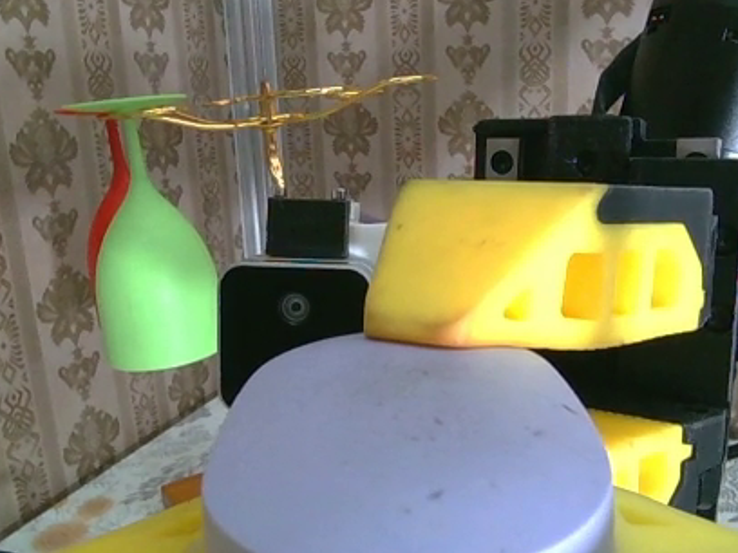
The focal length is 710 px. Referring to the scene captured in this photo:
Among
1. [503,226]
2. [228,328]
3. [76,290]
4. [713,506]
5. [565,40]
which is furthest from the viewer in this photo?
[565,40]

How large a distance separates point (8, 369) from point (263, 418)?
584 millimetres

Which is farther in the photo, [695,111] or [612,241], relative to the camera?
[695,111]

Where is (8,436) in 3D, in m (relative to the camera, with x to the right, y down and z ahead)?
(-0.296, 0.131, 0.590)

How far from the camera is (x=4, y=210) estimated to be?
1.874 ft

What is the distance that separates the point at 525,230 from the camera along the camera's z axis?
9.8 centimetres

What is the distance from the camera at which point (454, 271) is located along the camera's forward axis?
9.7 cm

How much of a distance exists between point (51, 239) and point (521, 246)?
59.6 centimetres

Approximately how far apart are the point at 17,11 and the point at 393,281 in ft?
1.93

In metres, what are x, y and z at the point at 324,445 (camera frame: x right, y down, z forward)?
(-0.004, 0.017, 0.072)

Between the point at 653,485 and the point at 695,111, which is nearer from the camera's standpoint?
the point at 653,485

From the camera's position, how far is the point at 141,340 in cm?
44.9

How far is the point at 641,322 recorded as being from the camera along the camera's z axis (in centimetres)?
11.1

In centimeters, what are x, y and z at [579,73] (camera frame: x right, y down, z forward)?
(21.0, -20.3, 69.0)

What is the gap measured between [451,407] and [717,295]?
85mm

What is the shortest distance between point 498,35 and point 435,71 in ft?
0.25

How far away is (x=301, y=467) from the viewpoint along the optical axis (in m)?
0.07

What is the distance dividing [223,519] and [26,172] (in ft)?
1.97

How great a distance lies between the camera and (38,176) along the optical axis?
1.963 ft

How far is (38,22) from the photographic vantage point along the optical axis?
58.5 centimetres

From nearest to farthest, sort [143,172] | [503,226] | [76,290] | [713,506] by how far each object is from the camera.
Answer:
[503,226]
[713,506]
[143,172]
[76,290]

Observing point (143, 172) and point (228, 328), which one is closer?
point (228, 328)

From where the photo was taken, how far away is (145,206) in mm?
453
